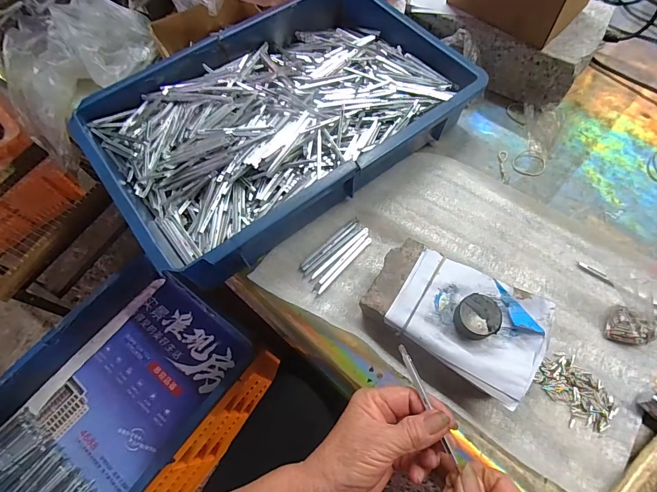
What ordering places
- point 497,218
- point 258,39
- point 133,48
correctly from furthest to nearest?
1. point 133,48
2. point 258,39
3. point 497,218

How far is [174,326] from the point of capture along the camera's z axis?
2.177 ft

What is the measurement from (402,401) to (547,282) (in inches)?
8.82

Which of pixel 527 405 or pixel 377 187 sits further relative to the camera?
pixel 377 187

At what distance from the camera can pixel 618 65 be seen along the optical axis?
51.1 cm

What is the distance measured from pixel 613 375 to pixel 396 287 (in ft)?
0.75

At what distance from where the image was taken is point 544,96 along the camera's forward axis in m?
0.47

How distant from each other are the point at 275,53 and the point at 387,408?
46.4cm

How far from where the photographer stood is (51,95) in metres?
0.52

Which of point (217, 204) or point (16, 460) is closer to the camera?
point (217, 204)

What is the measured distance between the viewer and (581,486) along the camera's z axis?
0.31 m

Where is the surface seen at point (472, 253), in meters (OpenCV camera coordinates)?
(0.162, 0.009, 0.397)

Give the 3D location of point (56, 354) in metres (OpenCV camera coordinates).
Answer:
(-0.437, 0.175, 0.607)

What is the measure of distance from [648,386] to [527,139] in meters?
0.31

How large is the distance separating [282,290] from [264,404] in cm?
15.3

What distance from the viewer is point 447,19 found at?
1.546 ft

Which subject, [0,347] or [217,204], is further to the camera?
[0,347]

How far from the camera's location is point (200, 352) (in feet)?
2.10

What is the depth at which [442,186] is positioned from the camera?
432mm

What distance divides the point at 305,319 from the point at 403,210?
0.554 feet

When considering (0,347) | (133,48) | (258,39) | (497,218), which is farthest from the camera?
(0,347)

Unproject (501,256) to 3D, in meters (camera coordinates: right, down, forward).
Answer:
(0.193, 0.012, 0.394)

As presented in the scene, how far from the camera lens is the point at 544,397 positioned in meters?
0.34
